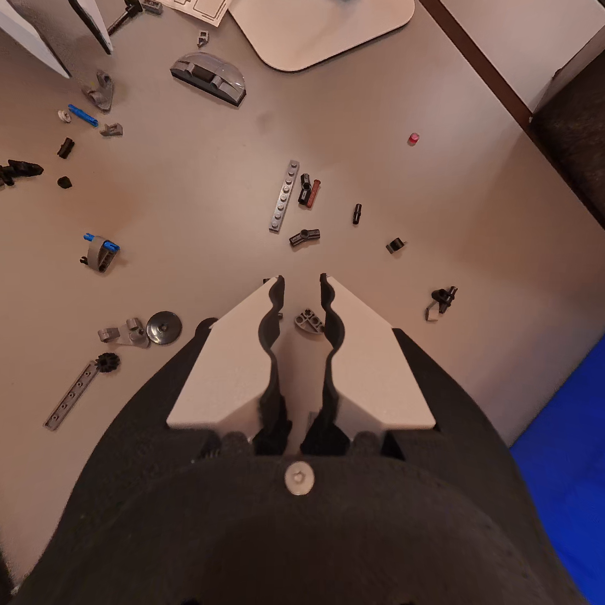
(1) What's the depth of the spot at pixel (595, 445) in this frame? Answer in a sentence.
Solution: Looking through the camera, the spot at pixel (595, 445) is about 14.3 centimetres away.
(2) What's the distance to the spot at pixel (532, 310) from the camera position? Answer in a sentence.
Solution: The range from the camera to the spot at pixel (532, 310) is 20.6 centimetres.
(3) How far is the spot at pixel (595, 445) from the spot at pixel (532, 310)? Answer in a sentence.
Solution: Between the spot at pixel (595, 445) and the spot at pixel (532, 310), the distance is 10.0 centimetres.
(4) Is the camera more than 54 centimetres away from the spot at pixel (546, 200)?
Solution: No
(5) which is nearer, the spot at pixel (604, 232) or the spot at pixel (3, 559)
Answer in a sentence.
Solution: Between the spot at pixel (604, 232) and the spot at pixel (3, 559), the one closer to the camera is the spot at pixel (3, 559).
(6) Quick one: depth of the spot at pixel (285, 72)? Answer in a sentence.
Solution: In this image, the depth of the spot at pixel (285, 72) is roughly 23.2 centimetres.
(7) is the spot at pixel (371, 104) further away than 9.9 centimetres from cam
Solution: Yes
